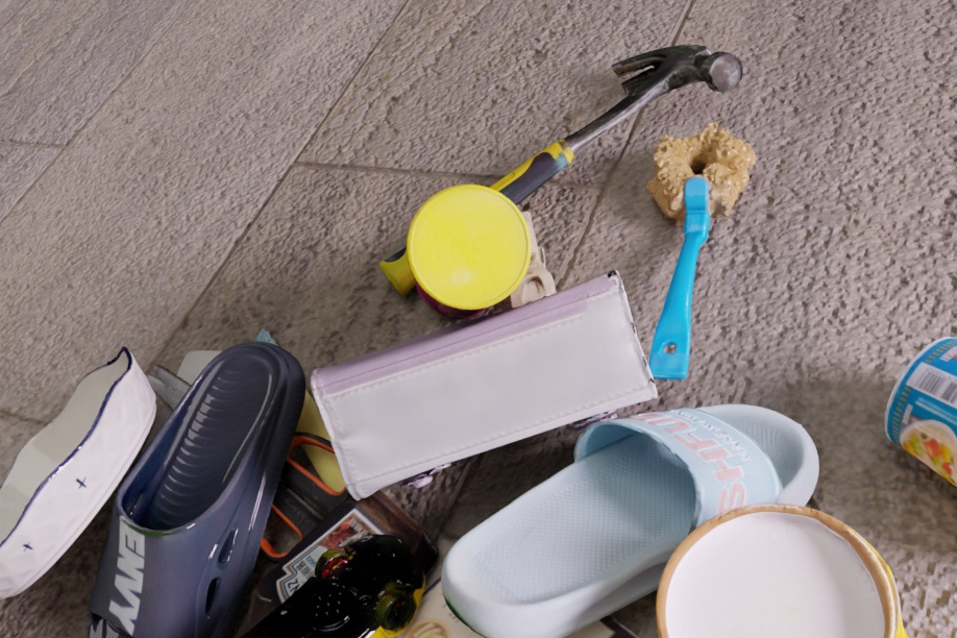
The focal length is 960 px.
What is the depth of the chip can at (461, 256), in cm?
64.6
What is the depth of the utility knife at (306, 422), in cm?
73.1
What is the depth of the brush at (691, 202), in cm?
69.3
